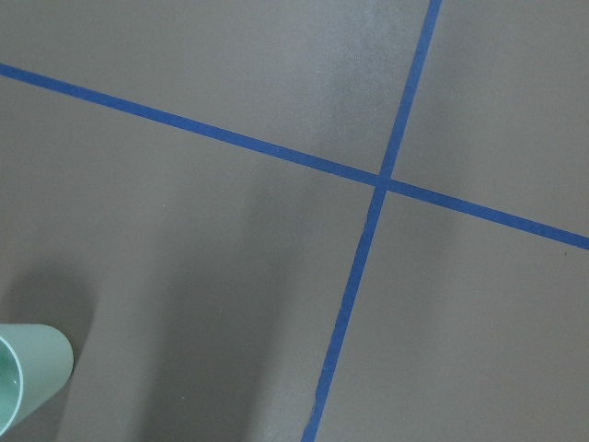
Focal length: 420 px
[request] Work out how far point x=138, y=329 is from the camera's viewpoint. Reply in plain English.
[reply] 34.3 centimetres.
[request] Estimate how far from the lens point x=380, y=418 is. Reply in plain English.
[reply] Approximately 33.6 centimetres.
[request] How far are point x=49, y=96 and point x=348, y=284 from each other? Reply in plain English.
[reply] About 30.1 centimetres, straight-line.
[request] Point x=542, y=369 — depth? Reply in plain English.
[reply] Estimated at 34.0 centimetres.
[request] Depth of point x=440, y=334 from the viewer? Reply in plain English.
[reply] Around 34.3 centimetres.
[request] Give me the range from the camera to point x=348, y=284. Reply in plain English.
[reply] About 34.7 centimetres.
[request] What's the distance from my viewpoint to point x=33, y=38? Reply in plain English.
[reply] Looks like 37.0 centimetres.
[request] depth of point x=49, y=96
Reply in plain English.
[reply] It's 36.4 centimetres away.
